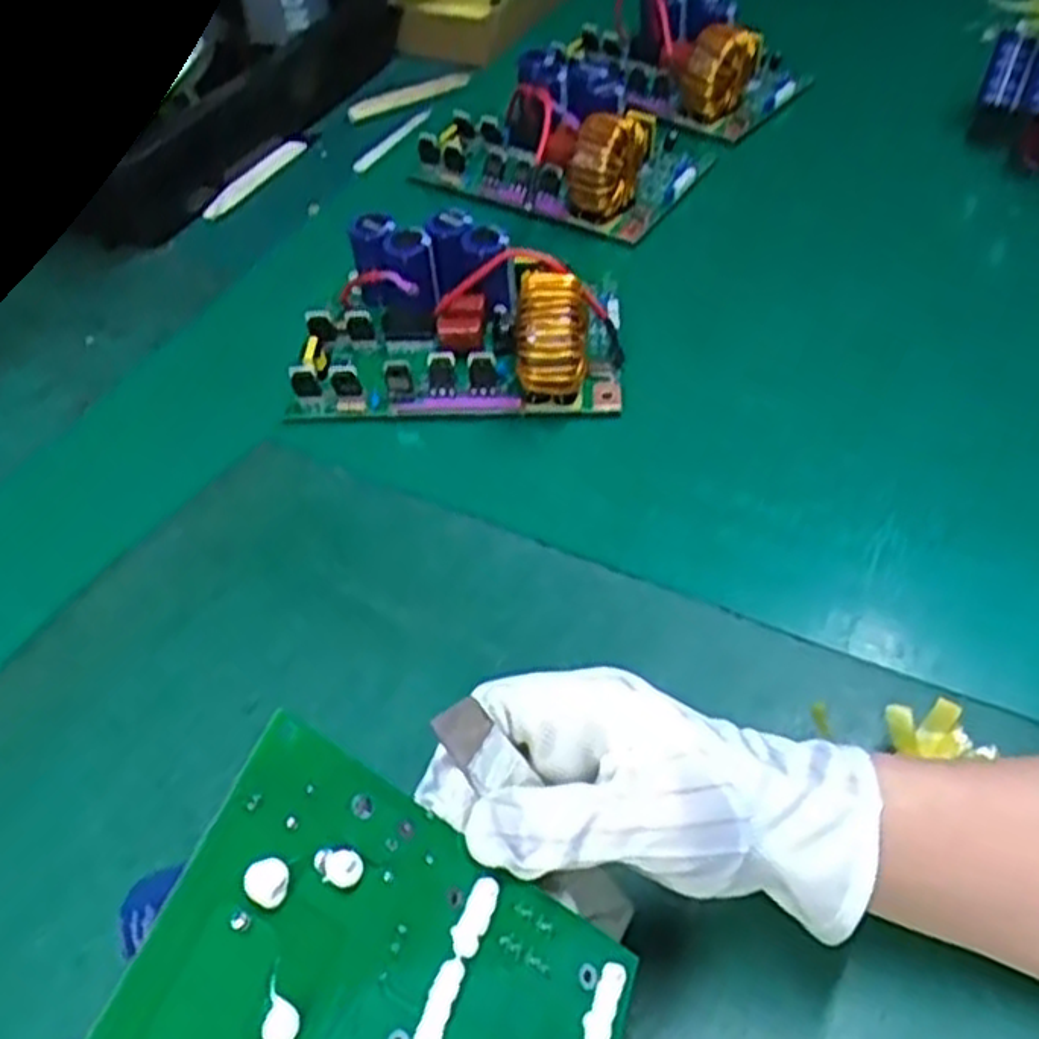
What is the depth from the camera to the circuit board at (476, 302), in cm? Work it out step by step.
Opposite edges: (305, 317), (619, 311)
Physical size parallel to the image plane ≈ 18.5 cm
Apparent size = sqrt((619 - 305)^2 + (317 - 311)^2) = 314 px
Focal length ≈ 1000 px
Distance = focal length * physical size / apparent size = 1000 * 18.5 / 314 = 58.9 cm
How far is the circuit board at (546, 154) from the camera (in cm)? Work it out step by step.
Opposite edges: (453, 112), (696, 183)
Physical size parallel to the image plane ≈ 18.3 cm
Apparent size = sqrt((696 - 453)^2 + (183 - 112)^2) = 253 px
Distance = focal length * physical size / apparent size = 1000 * 18.3 / 253 = 72.3 cm
